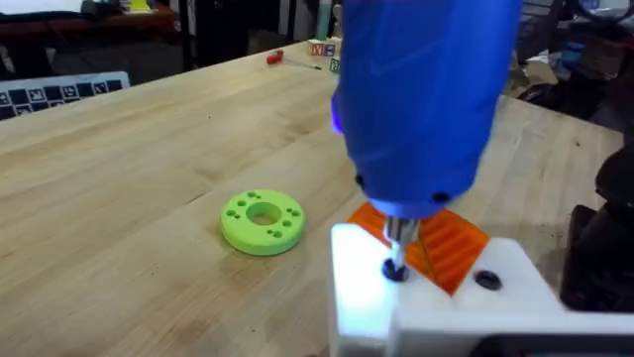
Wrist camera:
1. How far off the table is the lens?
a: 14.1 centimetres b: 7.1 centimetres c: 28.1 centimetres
c
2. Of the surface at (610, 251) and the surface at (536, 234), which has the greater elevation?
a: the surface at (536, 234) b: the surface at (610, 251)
b
